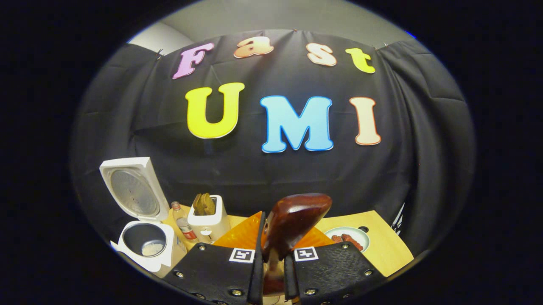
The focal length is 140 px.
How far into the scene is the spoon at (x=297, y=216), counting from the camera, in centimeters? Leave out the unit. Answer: 5.6
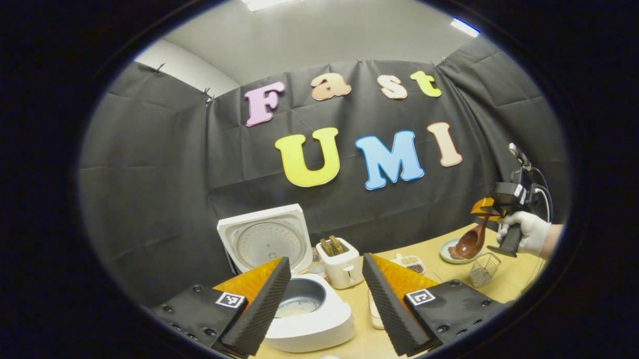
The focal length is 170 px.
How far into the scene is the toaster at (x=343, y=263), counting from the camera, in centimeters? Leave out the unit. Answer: 50.8
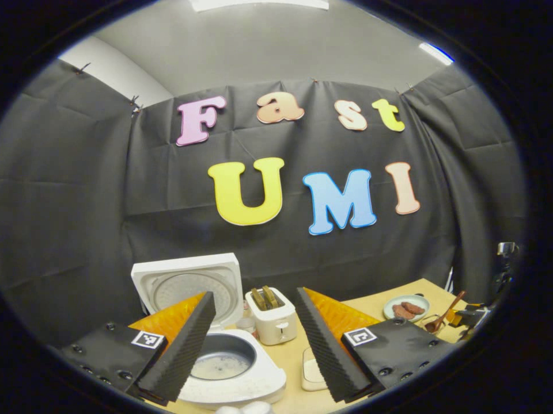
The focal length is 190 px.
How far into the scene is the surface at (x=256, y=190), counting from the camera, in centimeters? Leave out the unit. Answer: 84.3
